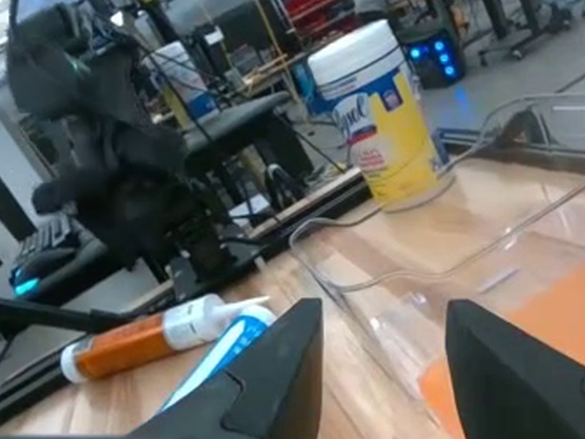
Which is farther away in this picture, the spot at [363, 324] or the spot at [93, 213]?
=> spot at [93, 213]
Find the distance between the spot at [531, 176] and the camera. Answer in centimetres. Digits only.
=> 60
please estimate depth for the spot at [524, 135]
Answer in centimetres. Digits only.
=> 67
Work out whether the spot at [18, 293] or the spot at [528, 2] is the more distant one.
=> spot at [528, 2]
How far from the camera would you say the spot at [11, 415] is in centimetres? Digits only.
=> 74
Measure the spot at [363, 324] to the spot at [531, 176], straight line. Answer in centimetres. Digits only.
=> 26
